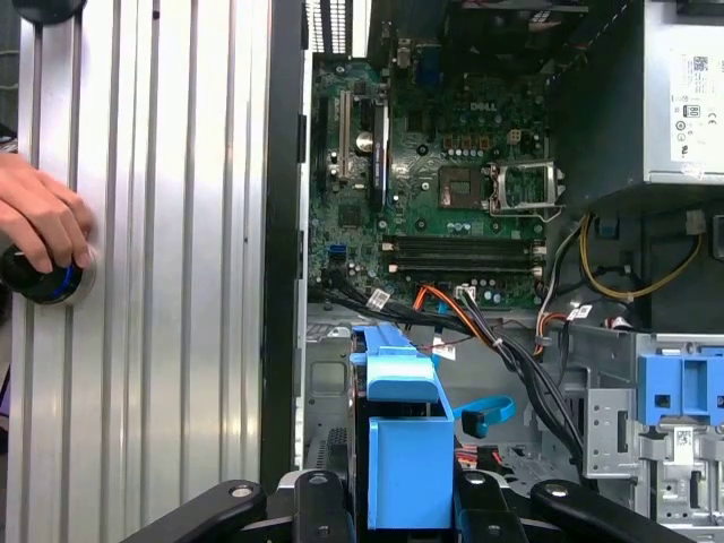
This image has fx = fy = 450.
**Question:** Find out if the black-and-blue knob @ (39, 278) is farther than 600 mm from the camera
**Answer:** no

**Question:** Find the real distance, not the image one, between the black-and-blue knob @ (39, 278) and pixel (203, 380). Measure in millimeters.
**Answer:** roughly 177 mm

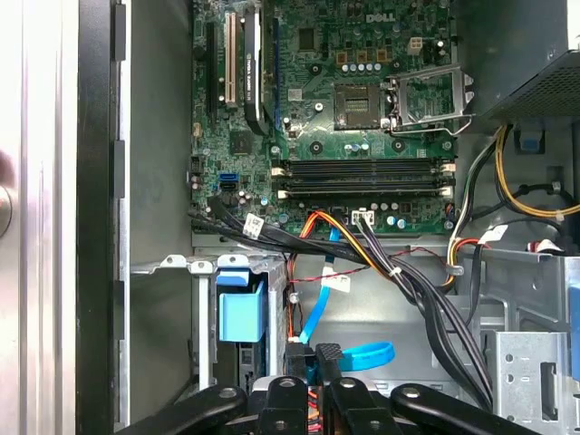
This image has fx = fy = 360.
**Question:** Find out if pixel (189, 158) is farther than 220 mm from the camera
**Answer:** yes

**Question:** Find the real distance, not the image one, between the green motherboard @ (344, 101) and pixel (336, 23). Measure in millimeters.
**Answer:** roughly 76 mm

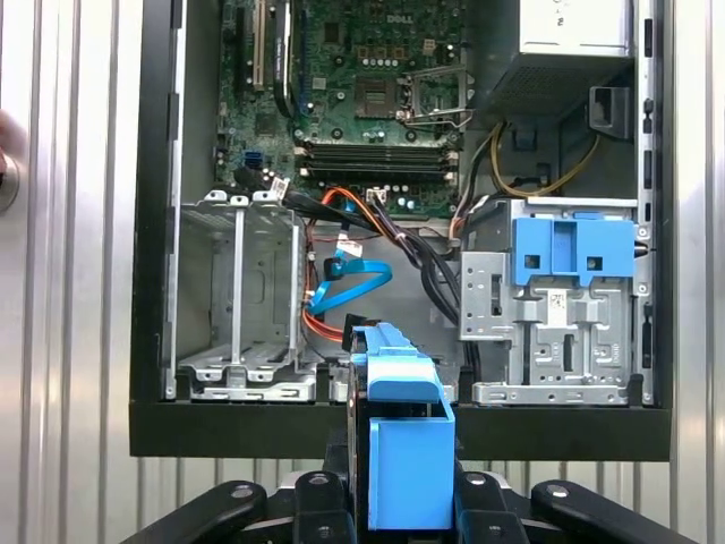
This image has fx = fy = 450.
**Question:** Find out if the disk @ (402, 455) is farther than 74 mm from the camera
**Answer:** yes

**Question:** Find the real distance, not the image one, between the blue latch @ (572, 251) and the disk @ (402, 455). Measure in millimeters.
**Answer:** roughly 244 mm

